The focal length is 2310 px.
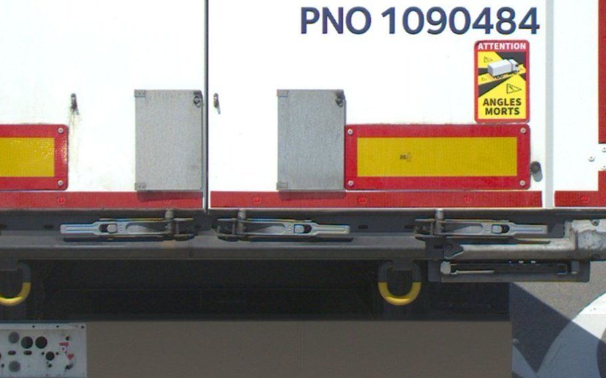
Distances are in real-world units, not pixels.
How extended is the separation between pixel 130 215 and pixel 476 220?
105 cm

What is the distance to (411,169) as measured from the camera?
697 centimetres

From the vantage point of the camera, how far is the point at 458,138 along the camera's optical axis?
707 cm

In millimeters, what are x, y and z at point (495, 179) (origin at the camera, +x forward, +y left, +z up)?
(6985, -581, 27)

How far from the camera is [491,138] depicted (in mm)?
7034

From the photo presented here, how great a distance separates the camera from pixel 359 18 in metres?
7.24

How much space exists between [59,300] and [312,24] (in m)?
2.16

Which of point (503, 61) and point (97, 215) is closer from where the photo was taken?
point (97, 215)

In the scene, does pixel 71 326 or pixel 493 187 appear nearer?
pixel 493 187

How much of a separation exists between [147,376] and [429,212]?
105cm

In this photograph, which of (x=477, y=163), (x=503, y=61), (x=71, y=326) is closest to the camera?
(x=477, y=163)

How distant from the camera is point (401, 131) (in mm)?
7339

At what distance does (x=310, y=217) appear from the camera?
6976mm

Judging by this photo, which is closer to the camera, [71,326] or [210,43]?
[210,43]

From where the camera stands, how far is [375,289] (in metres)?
8.99

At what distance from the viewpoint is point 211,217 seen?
697 centimetres

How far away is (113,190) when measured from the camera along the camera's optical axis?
24.2 ft

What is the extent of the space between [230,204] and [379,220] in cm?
45

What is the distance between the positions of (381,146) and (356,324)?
8.54 ft

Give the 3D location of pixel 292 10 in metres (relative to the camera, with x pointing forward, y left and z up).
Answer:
(7.18, 0.03, 0.55)

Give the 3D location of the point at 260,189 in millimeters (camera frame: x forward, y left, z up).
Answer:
(7333, 134, -1)

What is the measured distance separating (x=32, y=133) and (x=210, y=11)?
679 mm

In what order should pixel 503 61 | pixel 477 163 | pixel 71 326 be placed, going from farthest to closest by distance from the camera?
pixel 71 326, pixel 503 61, pixel 477 163
